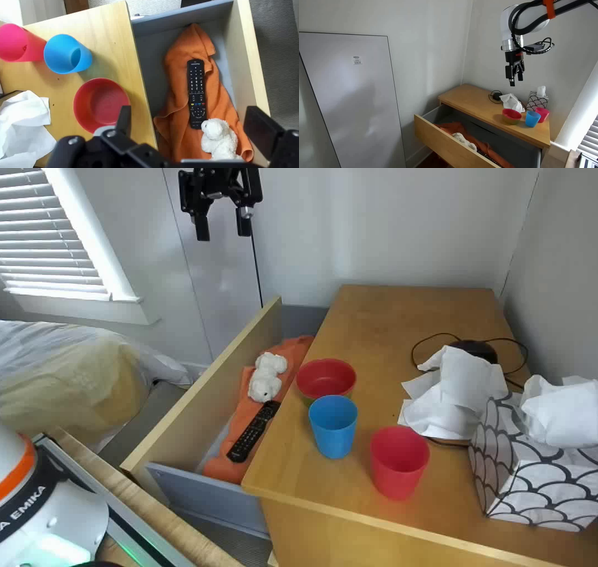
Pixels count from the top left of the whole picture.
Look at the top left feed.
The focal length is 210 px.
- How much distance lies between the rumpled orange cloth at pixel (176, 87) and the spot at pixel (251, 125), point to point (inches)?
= 19.5
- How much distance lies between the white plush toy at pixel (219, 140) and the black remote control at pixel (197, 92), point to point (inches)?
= 6.0
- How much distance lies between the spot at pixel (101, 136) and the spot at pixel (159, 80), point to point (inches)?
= 23.3
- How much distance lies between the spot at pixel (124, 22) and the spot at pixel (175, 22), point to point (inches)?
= 7.5
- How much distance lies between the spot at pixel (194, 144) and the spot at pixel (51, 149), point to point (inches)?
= 15.8
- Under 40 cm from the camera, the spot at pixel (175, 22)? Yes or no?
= No.
